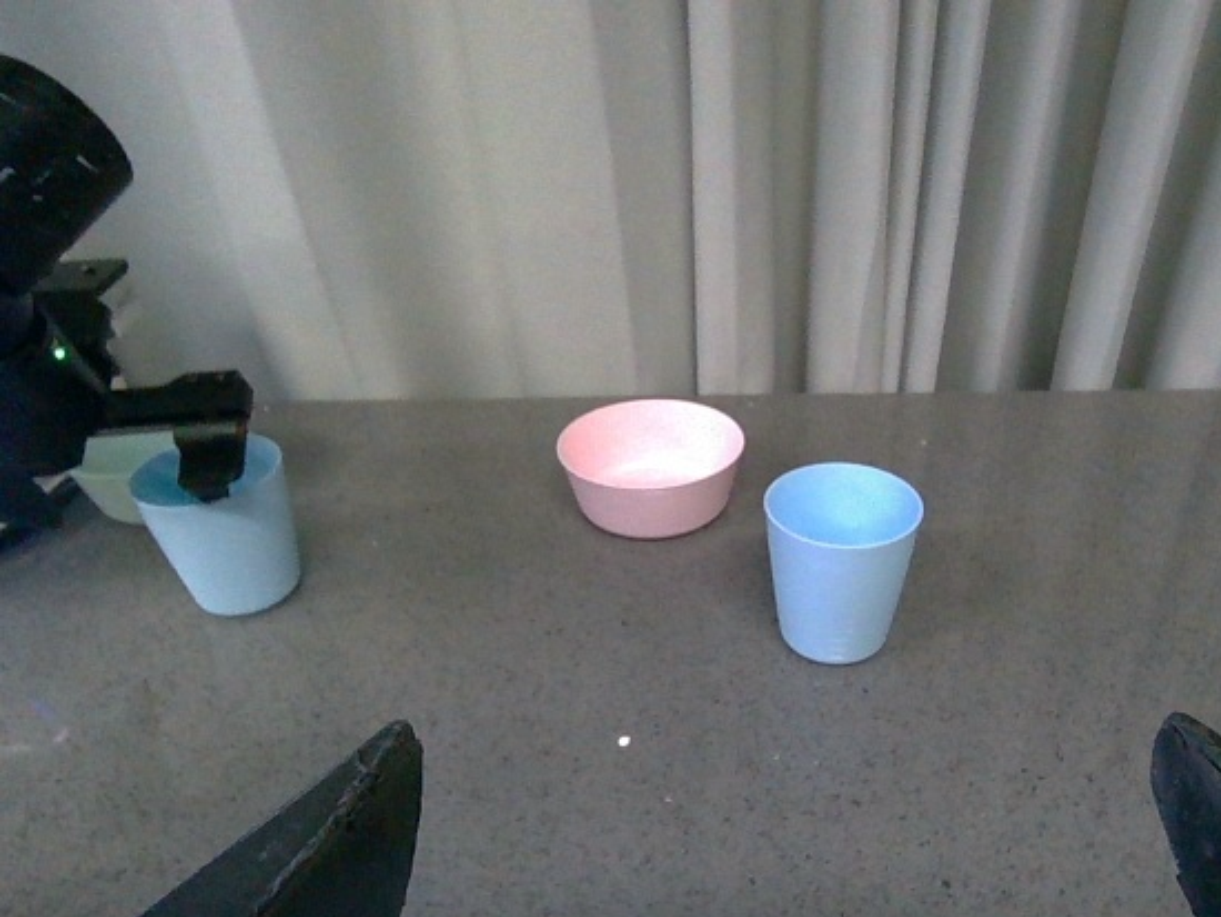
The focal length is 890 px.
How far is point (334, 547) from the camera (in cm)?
55.5
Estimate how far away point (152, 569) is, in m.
0.536
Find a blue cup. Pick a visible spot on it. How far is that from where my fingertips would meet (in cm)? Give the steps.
Where the fingertips would meet: at (780, 742), depth ≈ 10.0 cm
Blue cup: at (840, 520), depth ≈ 47.3 cm
Forward = object depth - fingertip depth = 47.3 - 10.0 = 37.3 cm
Right of the fingertips ≈ 6.1 cm
Down from the fingertips ≈ -3.5 cm
Distance = √(forward² + right² + down²) = √(37.3² + 6.1² + (-3.5)²) = 38.0 cm
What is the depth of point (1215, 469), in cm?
63.2
